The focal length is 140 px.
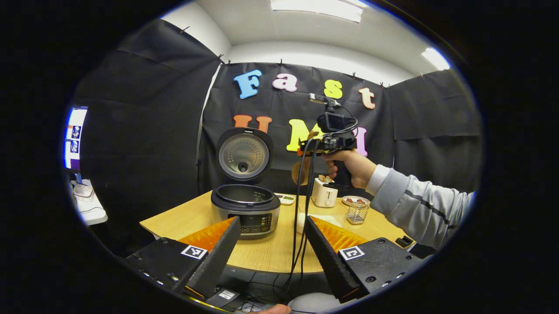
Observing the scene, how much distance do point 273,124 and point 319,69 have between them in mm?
796

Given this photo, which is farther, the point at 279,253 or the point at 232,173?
the point at 232,173

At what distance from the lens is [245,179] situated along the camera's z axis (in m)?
0.53

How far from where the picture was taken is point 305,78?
40.78 inches

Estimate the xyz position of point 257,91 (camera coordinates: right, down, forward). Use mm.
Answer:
(-178, -635, 1040)

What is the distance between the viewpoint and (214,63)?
898 mm

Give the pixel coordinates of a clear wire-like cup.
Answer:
[357, 213]

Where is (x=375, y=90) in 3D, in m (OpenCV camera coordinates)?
(0.968, -0.771, 0.992)

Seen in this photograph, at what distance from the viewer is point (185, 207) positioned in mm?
461

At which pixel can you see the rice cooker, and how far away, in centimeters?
[245, 209], 32.9 centimeters

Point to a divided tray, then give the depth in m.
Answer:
(286, 199), 0.775 m

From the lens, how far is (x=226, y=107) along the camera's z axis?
3.379 feet

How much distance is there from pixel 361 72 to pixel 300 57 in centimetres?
68.3

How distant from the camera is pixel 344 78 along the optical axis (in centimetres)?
102.3

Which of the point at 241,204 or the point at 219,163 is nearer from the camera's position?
the point at 241,204

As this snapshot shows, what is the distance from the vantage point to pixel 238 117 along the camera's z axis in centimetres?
102.9

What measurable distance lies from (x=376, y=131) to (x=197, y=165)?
5.163ft

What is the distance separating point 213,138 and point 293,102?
0.72 metres

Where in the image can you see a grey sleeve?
[419,209]

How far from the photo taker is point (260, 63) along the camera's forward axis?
1.04 meters

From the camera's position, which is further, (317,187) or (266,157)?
(317,187)

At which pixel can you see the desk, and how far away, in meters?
(270,250), 0.307 meters
